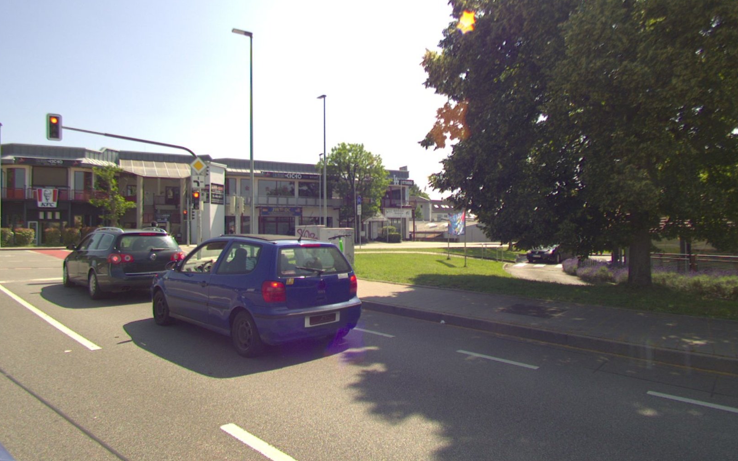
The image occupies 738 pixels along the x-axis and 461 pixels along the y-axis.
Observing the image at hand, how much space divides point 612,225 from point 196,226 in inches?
1535

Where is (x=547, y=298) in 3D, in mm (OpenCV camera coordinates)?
(3378, 1249, 8854)

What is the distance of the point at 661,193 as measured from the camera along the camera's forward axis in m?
7.02

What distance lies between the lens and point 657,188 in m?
7.06

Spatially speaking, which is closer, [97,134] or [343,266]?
[343,266]

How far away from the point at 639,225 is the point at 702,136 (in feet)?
6.97

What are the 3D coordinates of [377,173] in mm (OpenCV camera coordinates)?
(883, -6113, 49716)

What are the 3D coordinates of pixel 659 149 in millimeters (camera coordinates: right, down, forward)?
(4637, -1268, 7502)

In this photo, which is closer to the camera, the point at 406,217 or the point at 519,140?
the point at 519,140

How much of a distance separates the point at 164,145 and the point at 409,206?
40.7m

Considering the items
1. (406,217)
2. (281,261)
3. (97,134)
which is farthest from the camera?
(406,217)

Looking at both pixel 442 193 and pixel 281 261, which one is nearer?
pixel 281 261

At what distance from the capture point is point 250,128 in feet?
58.9

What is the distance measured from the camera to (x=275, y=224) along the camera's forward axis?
50.4m

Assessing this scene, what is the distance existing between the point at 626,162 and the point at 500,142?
4788mm

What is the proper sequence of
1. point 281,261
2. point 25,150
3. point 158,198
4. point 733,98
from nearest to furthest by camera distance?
point 281,261
point 733,98
point 25,150
point 158,198

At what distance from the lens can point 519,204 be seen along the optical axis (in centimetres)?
1074

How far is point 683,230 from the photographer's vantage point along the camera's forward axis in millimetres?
10688

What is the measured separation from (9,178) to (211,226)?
17.8 m

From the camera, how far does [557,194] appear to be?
1077 cm

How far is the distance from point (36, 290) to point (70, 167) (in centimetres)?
3482

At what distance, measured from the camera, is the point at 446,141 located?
11.1 m

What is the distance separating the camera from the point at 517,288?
391 inches
